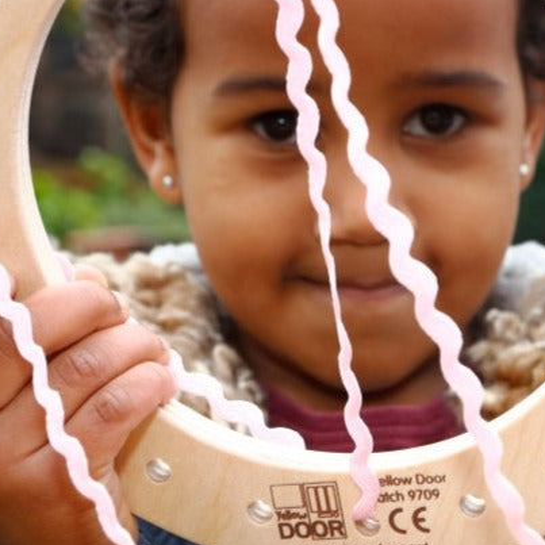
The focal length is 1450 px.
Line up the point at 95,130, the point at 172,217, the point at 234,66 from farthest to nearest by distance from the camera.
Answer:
the point at 95,130 > the point at 172,217 > the point at 234,66

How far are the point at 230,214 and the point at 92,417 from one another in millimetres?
284

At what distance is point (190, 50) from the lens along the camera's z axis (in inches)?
39.9

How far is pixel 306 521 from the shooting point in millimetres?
756

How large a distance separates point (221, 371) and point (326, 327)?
0.09 meters

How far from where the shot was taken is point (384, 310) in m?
1.01

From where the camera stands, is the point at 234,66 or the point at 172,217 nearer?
the point at 234,66

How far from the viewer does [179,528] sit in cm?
78

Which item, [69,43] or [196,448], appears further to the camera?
[69,43]

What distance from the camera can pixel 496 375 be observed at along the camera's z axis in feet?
3.42

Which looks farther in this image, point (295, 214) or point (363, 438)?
point (295, 214)

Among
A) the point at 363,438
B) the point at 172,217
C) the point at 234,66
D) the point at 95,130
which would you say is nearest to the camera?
the point at 363,438

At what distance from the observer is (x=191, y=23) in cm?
101

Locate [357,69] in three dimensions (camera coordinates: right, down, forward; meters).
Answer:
(0.05, -0.13, 0.92)

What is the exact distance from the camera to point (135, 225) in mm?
4718

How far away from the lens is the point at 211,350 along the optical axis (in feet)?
3.56

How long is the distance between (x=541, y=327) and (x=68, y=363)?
1.40 ft

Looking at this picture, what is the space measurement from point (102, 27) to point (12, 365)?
557 mm

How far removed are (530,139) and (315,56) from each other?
0.27m

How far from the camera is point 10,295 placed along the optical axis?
749 millimetres

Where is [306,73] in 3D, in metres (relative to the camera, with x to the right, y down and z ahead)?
(0.02, -0.09, 0.68)

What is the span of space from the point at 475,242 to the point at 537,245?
8.7 inches

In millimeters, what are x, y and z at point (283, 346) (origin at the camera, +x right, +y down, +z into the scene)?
(8, 54, 1061)
